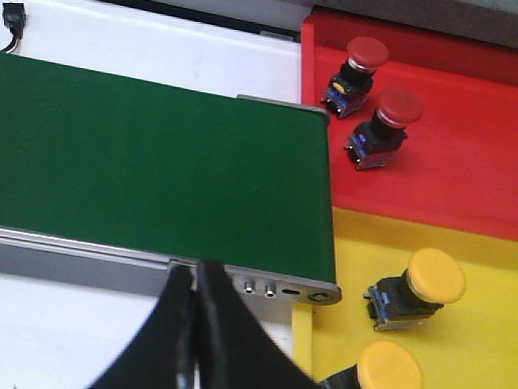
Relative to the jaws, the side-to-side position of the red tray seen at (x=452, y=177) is 24 cm right.
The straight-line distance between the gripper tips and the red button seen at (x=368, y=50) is 39 cm.
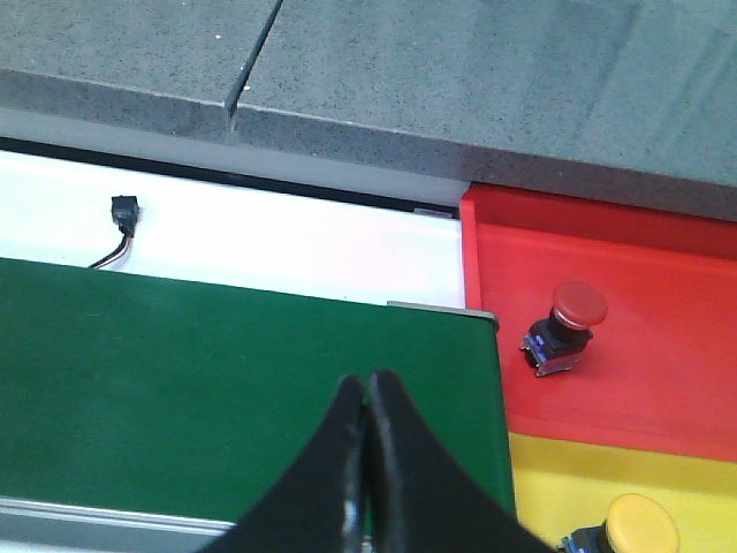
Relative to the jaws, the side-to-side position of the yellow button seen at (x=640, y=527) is 14 cm right.
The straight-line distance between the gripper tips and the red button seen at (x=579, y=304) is 32 cm.
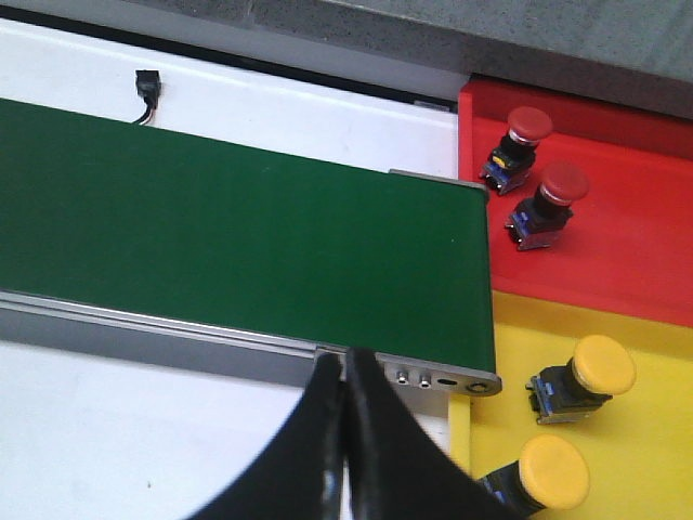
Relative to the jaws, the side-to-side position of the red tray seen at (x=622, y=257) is 24 cm right.
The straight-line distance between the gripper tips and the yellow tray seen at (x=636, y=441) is 35 cm.
